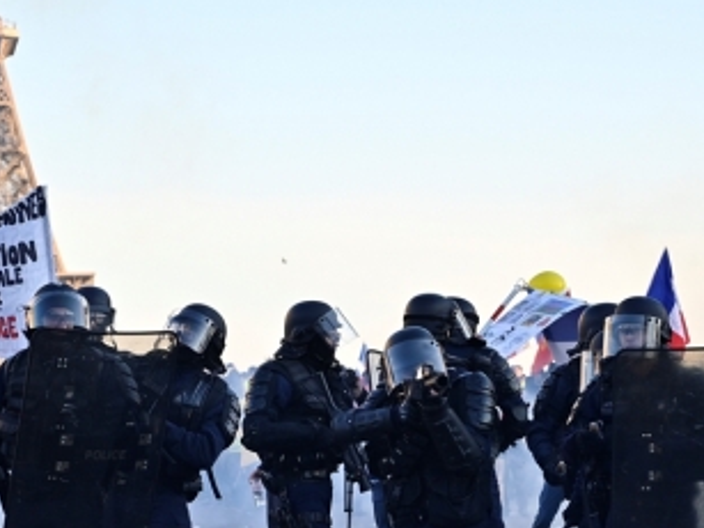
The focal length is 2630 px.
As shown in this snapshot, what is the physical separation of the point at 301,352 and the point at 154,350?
1236mm

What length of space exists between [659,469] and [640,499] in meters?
0.12

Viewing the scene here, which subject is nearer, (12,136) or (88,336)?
(88,336)

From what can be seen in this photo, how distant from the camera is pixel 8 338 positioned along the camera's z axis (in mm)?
16365

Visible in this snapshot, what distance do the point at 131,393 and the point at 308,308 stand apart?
4.54ft

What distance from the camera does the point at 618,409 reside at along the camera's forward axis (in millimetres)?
8684

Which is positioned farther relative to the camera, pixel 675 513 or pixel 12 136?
pixel 12 136

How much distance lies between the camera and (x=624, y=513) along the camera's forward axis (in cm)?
867

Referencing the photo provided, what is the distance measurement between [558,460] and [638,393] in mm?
452

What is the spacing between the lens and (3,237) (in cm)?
1651

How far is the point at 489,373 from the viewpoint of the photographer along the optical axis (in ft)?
34.9

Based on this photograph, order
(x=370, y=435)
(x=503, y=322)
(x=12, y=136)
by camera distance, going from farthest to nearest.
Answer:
(x=12, y=136) > (x=503, y=322) > (x=370, y=435)

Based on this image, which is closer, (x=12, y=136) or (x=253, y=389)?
(x=253, y=389)

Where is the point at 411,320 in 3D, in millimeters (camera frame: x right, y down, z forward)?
(241, 227, 10621)

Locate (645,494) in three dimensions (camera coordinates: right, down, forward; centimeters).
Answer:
(97, 76, 869)

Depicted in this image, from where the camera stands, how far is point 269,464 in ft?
34.9

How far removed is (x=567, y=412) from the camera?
9.38 meters

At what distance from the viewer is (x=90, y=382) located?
8.90 meters

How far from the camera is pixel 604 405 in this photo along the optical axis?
29.0ft

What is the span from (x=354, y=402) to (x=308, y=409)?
3.51ft

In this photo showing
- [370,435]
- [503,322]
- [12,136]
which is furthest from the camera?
[12,136]

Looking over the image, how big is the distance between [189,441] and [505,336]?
11300 mm

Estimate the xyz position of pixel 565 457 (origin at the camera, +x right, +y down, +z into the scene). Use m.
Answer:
(0.72, 0.66, 8.89)
